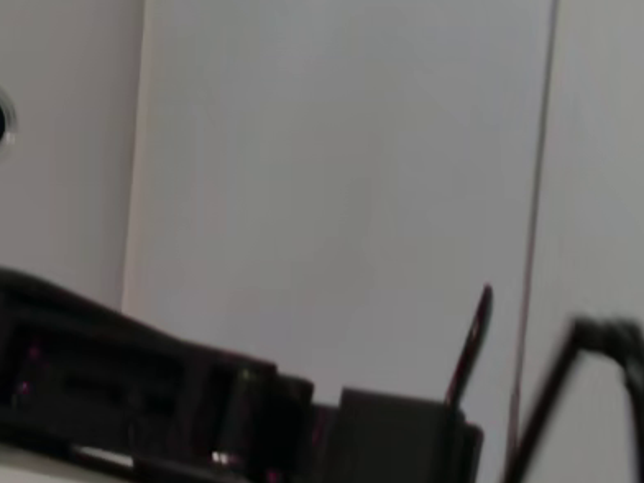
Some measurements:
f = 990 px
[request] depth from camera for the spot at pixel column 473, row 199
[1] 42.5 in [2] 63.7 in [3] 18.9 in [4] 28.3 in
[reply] [3]
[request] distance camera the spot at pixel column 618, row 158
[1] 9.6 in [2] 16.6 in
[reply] [2]
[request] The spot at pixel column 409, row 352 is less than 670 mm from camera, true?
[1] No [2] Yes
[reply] [2]
